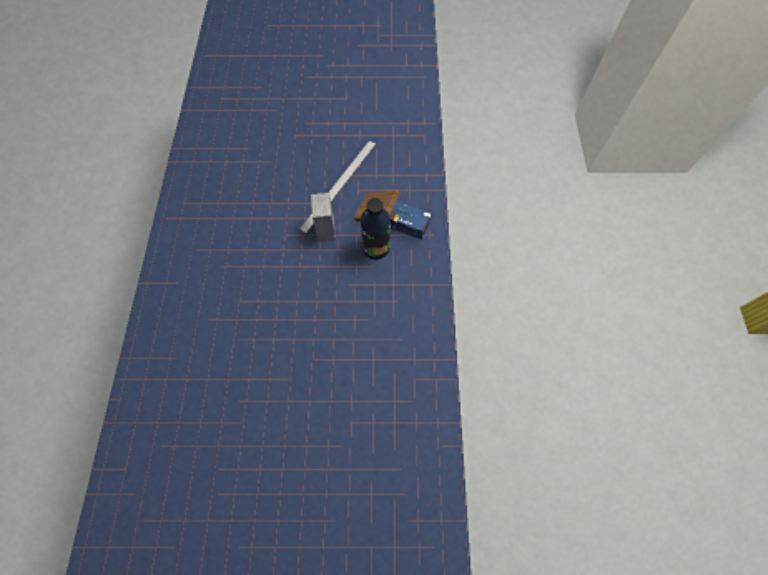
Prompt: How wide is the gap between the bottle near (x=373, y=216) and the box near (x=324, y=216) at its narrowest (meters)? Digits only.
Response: 0.059

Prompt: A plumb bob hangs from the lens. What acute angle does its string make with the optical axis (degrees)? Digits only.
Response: 23

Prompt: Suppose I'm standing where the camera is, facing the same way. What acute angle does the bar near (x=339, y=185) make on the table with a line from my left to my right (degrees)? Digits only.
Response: 59

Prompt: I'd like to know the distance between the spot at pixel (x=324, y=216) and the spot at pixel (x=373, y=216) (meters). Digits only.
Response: 0.110

